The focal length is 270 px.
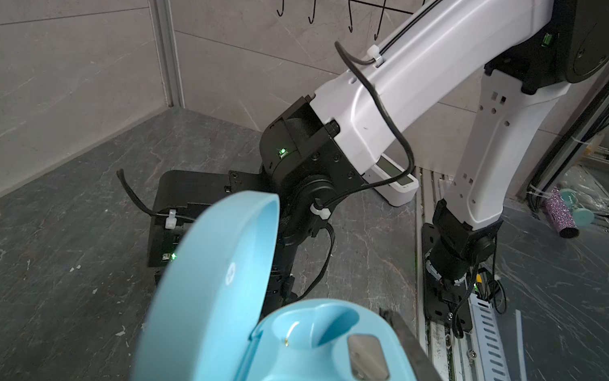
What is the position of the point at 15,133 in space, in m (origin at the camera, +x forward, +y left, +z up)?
(0.520, 0.509, 0.095)

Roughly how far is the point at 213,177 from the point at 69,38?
562 mm

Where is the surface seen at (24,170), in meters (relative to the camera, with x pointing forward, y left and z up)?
(0.545, 0.515, 0.036)

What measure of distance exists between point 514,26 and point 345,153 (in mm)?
153

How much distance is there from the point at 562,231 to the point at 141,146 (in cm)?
97.3

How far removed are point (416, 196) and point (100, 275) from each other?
60.8 cm

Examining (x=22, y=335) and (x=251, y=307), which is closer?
(x=251, y=307)

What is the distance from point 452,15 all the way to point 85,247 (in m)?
0.547

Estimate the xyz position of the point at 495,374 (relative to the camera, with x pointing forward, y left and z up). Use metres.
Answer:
(0.360, -0.263, -0.236)

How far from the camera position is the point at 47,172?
1.812 ft

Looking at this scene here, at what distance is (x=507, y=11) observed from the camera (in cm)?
17.5

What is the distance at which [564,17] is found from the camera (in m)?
0.176

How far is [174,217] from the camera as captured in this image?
199 millimetres

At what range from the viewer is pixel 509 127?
0.861 ft

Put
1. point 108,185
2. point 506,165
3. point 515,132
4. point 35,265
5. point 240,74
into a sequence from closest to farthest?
point 515,132, point 506,165, point 35,265, point 108,185, point 240,74

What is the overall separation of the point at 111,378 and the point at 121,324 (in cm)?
5.8

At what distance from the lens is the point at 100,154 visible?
61.0 centimetres

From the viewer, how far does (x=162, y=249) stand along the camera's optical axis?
204 millimetres

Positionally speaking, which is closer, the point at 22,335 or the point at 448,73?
the point at 448,73

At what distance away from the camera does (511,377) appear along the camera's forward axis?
1.180ft

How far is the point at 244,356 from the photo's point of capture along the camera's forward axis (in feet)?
0.229

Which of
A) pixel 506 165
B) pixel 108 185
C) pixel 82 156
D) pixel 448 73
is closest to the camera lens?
pixel 448 73

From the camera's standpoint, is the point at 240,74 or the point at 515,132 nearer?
the point at 515,132
